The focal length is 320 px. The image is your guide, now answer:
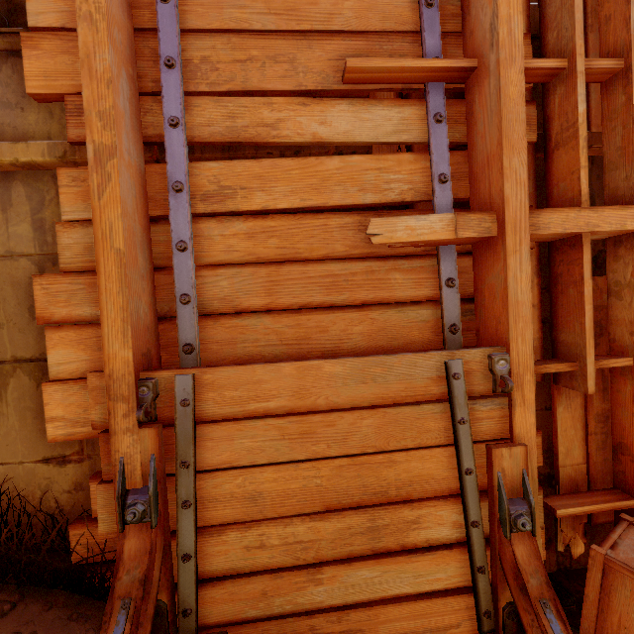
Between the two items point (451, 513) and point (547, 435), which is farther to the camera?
point (547, 435)

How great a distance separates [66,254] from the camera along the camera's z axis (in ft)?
5.73

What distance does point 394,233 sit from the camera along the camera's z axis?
1696 mm

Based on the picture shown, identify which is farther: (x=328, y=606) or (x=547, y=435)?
(x=547, y=435)

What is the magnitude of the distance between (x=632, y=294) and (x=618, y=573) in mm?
1468

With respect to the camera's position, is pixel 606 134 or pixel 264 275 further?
pixel 606 134

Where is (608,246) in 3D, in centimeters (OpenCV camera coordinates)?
(185, -45, 201)

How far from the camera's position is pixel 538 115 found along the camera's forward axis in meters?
2.13

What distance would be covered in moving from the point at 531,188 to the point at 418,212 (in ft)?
2.57

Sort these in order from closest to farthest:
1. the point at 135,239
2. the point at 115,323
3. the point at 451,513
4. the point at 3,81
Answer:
the point at 115,323 → the point at 135,239 → the point at 451,513 → the point at 3,81

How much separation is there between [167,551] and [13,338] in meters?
1.52

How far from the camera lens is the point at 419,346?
194 cm

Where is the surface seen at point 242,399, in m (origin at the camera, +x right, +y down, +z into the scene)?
(-0.37, 0.41, 1.59)

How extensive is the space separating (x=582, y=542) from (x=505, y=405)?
4.50 feet

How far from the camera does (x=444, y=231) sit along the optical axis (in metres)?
1.70

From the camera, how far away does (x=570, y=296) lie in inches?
75.2

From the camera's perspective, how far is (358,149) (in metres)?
1.92

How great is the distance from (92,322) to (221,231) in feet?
3.18

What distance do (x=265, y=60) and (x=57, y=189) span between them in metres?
1.43

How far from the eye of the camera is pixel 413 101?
6.21ft

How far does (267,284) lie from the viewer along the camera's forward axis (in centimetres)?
185

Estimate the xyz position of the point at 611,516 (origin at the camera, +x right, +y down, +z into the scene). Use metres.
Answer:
(1.99, 1.35, 2.14)

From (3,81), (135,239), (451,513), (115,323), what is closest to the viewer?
(115,323)
